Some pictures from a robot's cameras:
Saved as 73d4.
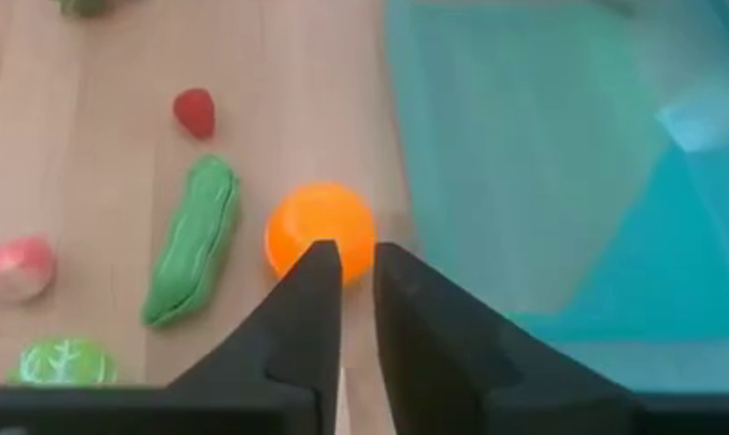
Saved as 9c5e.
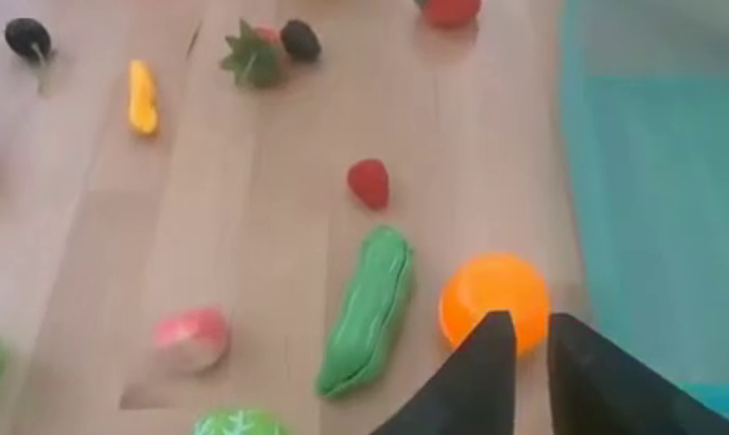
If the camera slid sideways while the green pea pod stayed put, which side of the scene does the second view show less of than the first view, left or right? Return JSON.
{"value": "right"}
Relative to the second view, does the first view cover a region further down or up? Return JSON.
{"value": "down"}
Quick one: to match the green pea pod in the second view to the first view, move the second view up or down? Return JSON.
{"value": "up"}
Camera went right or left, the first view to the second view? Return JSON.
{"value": "left"}
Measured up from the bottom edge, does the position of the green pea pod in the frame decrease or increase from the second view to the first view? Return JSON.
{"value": "increase"}
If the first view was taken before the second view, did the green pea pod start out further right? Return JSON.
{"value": "no"}
